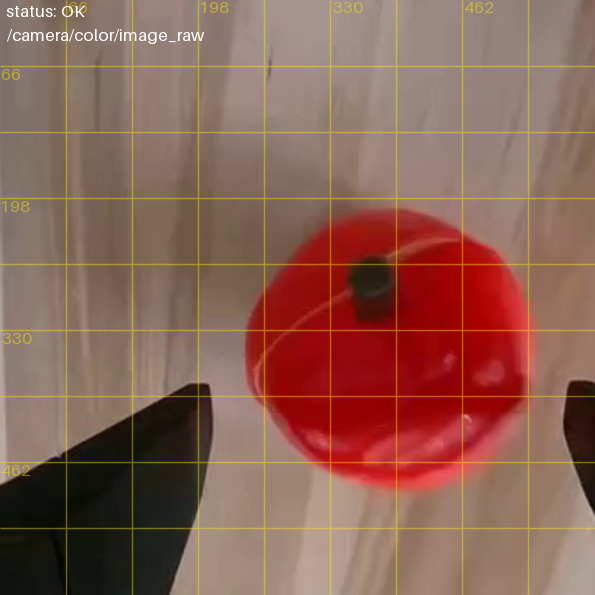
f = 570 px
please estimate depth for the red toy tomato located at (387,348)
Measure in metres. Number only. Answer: 0.097
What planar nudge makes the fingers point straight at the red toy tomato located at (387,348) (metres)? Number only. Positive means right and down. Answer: -0.002, -0.015
